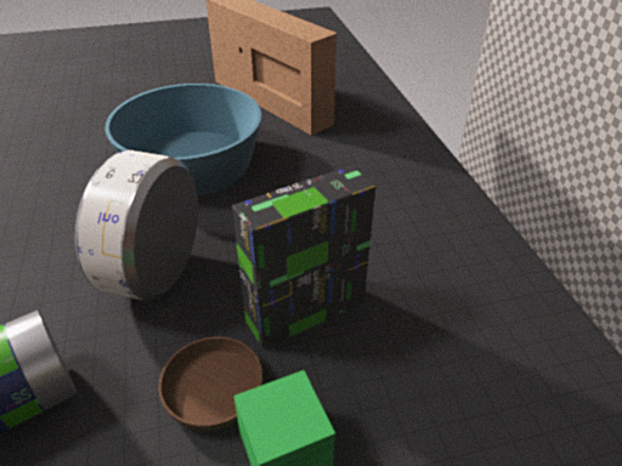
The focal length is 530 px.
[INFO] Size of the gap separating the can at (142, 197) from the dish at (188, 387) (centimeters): 3.8
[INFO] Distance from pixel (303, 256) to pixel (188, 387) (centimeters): 9.2
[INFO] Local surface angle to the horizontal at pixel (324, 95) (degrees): 90
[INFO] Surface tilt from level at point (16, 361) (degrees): 33
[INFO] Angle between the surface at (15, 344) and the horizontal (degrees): 13
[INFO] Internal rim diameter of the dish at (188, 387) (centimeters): 5.0
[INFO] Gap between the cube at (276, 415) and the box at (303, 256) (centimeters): 4.3
